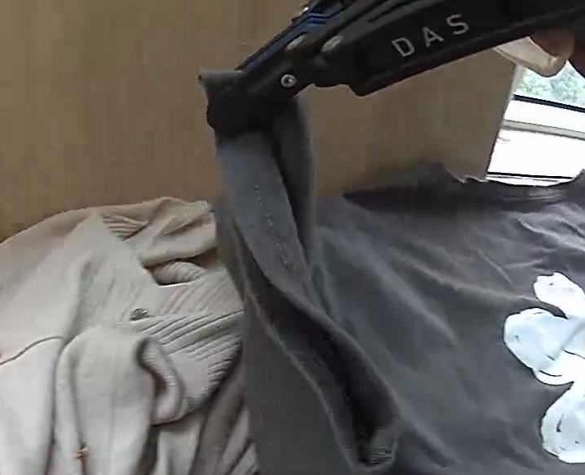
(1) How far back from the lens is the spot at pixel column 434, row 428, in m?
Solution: roughly 0.23 m
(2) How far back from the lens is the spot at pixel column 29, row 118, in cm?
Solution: roughly 28 cm
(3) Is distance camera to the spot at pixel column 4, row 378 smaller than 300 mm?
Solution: yes
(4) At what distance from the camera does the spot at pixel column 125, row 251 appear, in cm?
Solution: roughly 27 cm
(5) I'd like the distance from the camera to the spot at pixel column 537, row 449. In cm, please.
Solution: roughly 23 cm
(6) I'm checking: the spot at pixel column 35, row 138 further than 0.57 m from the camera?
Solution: no
